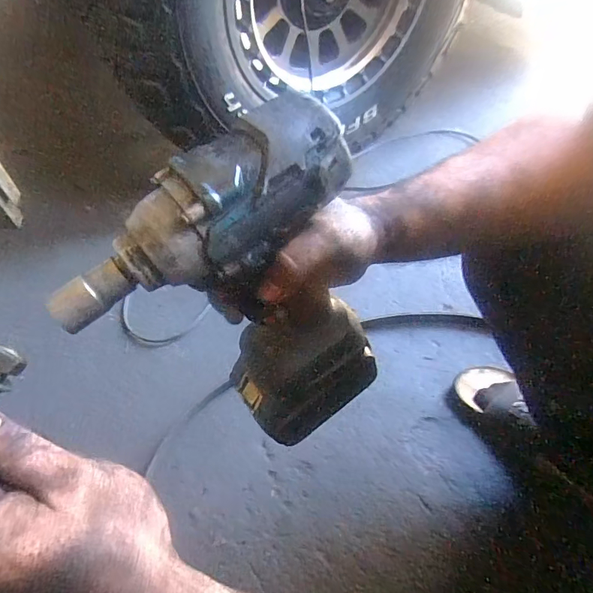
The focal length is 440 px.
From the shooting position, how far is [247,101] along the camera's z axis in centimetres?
80.9

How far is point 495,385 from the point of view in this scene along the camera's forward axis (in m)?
0.709

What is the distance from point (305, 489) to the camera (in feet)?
2.029

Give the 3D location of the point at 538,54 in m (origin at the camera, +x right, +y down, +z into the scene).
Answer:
(0.769, -0.769, 1.365)

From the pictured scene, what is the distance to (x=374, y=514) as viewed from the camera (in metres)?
0.607

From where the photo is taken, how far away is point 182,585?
0.198 metres

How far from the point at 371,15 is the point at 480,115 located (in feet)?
2.267

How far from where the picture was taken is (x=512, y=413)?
2.170 feet

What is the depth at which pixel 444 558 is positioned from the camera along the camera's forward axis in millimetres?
580

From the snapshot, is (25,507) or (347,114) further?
(347,114)

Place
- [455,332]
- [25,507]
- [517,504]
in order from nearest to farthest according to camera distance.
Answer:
[25,507], [517,504], [455,332]

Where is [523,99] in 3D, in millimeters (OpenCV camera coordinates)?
(777, -674, 1474)

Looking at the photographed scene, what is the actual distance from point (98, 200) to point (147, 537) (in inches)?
35.25

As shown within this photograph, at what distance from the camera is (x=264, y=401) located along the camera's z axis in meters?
0.358

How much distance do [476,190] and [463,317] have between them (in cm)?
52.8

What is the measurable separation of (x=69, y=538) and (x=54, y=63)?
0.855 meters

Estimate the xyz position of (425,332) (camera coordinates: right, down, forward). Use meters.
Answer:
(0.236, 0.064, 0.800)

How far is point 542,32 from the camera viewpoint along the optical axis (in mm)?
1325

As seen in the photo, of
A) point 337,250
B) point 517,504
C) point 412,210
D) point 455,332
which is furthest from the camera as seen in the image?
point 455,332

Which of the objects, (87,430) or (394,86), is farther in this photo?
(394,86)

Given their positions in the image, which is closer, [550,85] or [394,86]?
[394,86]

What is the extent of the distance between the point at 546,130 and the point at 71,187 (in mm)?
892

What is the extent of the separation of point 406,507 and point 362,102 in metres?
0.838
